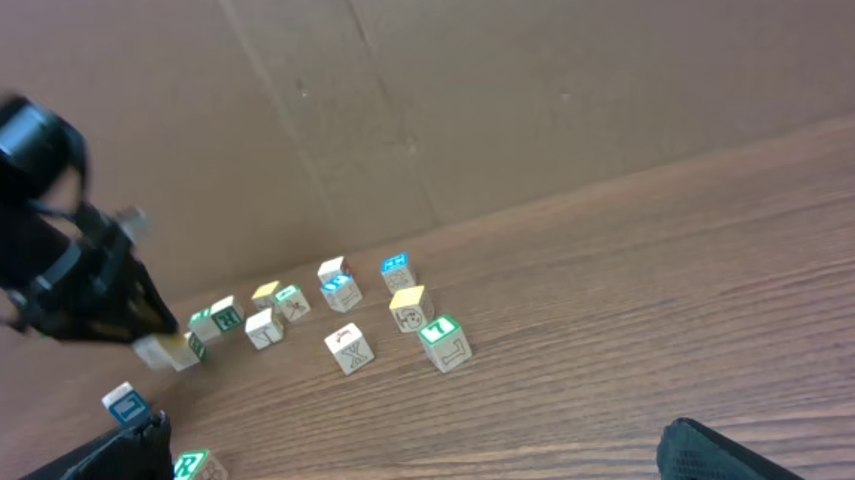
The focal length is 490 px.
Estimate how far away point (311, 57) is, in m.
0.563
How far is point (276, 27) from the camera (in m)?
0.552
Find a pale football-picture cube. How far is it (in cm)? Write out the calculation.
Location: (346, 342)
Endpoints: (338, 329), (361, 366)
Apparent size = √((361 − 338)² + (366 − 329)²) = 44 px
Physical size ≈ 3.9 cm
Distance = focal length × physical size ÷ apparent size = 490 × 3.9 ÷ 44 = 43.4 cm
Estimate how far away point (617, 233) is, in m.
0.474
